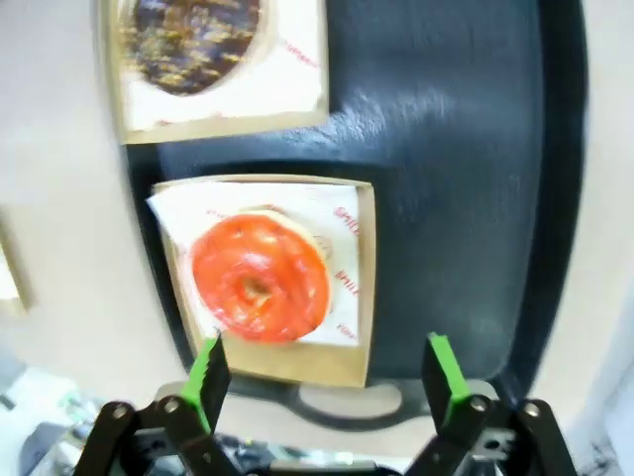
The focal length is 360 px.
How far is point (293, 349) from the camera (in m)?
0.254
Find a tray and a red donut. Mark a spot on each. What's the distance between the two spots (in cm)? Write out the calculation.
Tray: pixel (446, 148), depth ≈ 19.6 cm
Red donut: pixel (261, 279), depth ≈ 21.6 cm
Offset across the image ≈ 13.4 cm
Depth offset = 21.6 − 19.6 = 2.0 cm
Total distance = √(offset across the image² + depth offset²) = √(13.4² + 2.0²) = 13.5 cm
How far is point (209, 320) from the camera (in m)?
0.252
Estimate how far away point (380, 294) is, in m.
0.245
